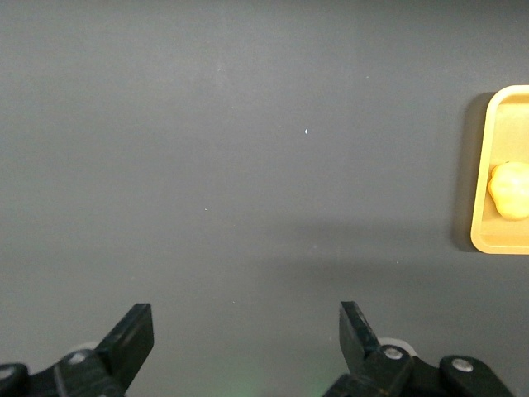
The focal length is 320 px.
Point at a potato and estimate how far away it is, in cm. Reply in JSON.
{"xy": [511, 190], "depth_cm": 48.5}
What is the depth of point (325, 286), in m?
0.581
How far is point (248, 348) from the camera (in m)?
0.617
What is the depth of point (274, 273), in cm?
58.2
